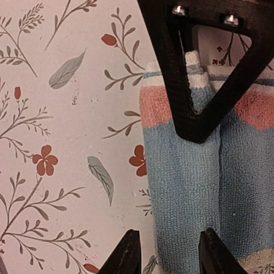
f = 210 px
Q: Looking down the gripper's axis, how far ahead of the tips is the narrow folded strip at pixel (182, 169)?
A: 2.6 cm
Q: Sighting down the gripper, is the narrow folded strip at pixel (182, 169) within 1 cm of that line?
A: no
